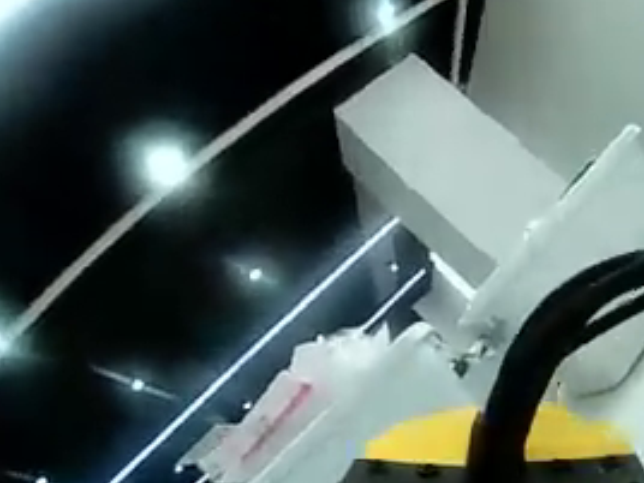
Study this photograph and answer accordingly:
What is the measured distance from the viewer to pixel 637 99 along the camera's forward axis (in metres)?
2.763

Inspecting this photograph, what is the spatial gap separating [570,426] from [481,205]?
2925 millimetres

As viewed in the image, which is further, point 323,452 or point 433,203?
point 433,203

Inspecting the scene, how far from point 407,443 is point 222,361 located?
558.3cm

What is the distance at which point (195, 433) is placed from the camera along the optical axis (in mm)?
5915

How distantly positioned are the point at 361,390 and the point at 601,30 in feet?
9.974

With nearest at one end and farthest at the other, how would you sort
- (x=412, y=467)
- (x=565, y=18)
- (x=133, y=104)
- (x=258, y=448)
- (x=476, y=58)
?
(x=412, y=467) < (x=258, y=448) < (x=133, y=104) < (x=565, y=18) < (x=476, y=58)

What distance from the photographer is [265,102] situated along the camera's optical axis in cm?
300.3

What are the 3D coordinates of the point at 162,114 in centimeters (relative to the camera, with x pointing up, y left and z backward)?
(66.5, 95.0, -275.1)

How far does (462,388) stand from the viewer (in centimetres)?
67.0

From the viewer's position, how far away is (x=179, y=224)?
3570 mm

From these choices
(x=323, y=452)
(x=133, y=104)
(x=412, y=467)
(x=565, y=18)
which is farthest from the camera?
(x=565, y=18)

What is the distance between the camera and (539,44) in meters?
3.284

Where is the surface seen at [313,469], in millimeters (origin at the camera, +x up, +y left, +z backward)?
(-306, 32, -642)

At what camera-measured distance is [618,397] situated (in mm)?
576

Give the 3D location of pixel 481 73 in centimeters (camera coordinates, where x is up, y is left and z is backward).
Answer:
(151.6, -140.4, -421.2)

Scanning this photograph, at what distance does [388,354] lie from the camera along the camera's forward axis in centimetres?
67.1

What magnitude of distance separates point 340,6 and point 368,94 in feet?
2.124

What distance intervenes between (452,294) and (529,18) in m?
3.112

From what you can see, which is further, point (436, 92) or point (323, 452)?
point (436, 92)

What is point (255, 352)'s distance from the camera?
5.538 metres

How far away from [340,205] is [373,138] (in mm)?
1673
